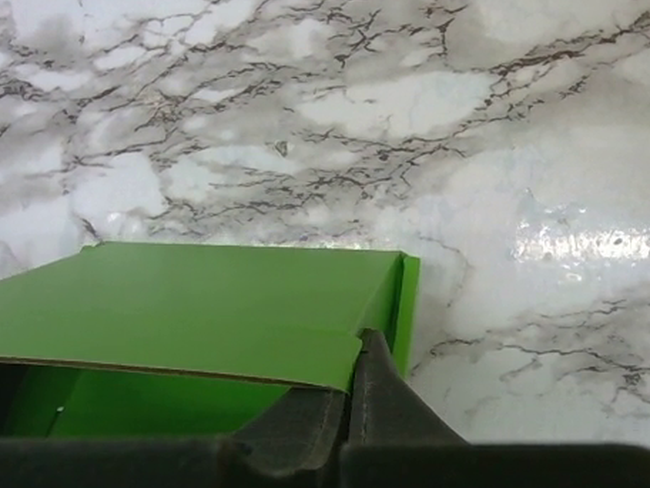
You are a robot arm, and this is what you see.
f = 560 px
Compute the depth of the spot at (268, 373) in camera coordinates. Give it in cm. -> 10.9 cm
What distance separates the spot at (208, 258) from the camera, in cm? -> 19.7 cm
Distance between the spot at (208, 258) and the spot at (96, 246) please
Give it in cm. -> 5.8 cm
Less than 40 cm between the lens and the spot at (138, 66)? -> yes
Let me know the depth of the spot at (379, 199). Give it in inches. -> 8.6 in
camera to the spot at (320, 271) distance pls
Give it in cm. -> 18.0 cm
